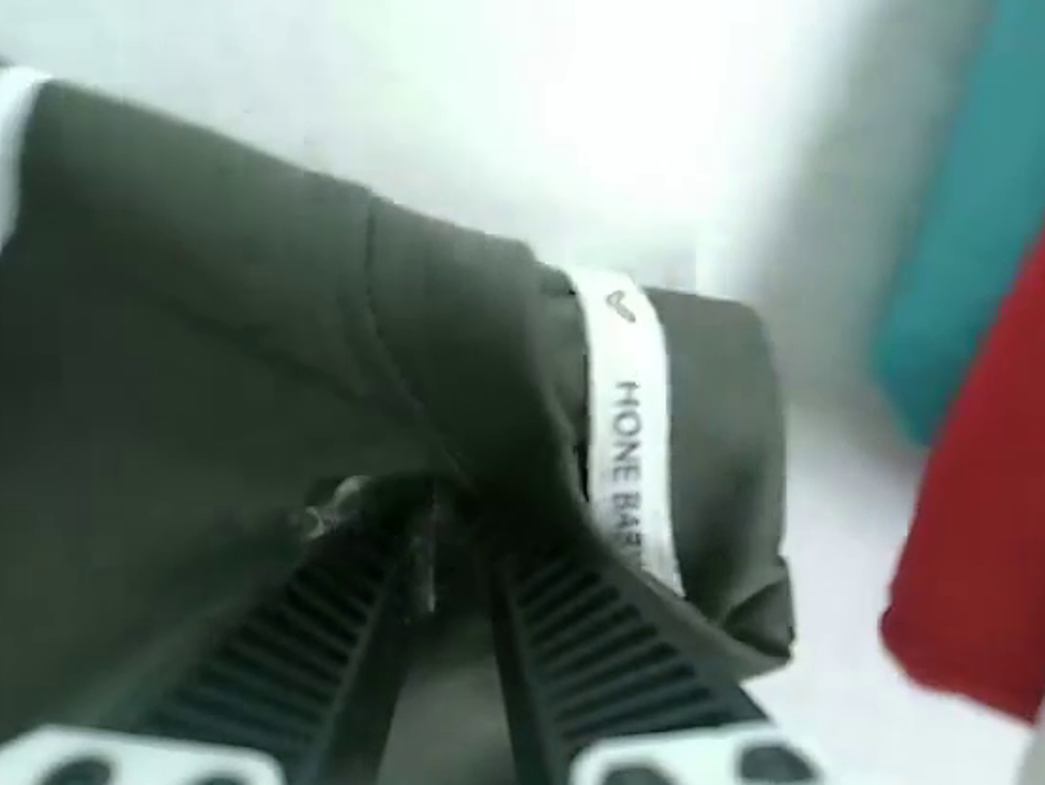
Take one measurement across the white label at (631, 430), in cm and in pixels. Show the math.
Real span: about 1.1 cm
Edges: (589, 435), (670, 427)
Span in pixels = sqrt((670 - 589)^2 + (435 - 427)^2) = 81 px
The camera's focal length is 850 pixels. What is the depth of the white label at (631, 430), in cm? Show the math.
Distance = focal length * real span / span in pixels = 850 * 1.1 / 81 = 11.5 cm
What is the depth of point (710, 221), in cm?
12.0
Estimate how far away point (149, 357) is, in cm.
12.0
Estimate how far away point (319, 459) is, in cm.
12.5
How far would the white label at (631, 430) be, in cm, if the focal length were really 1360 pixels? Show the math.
Distance = focal length * real span / span in pixels = 1360 * 1.1 / 81 = 18.5 cm
